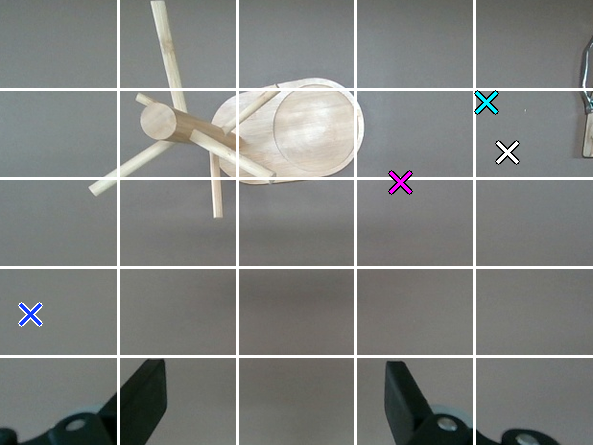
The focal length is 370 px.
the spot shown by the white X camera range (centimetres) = 52.6
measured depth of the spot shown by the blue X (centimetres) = 57.7
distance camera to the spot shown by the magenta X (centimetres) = 53.5
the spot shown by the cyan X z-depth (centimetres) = 51.5
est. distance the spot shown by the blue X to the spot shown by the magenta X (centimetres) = 60.0
